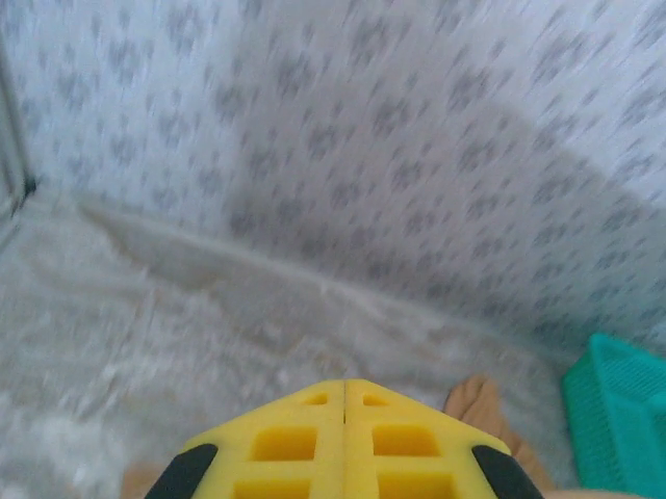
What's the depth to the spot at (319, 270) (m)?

0.669

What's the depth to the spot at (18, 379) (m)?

0.428

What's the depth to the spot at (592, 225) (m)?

0.553

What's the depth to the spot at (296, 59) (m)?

0.421

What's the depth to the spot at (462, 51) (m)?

0.398

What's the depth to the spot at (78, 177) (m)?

0.574

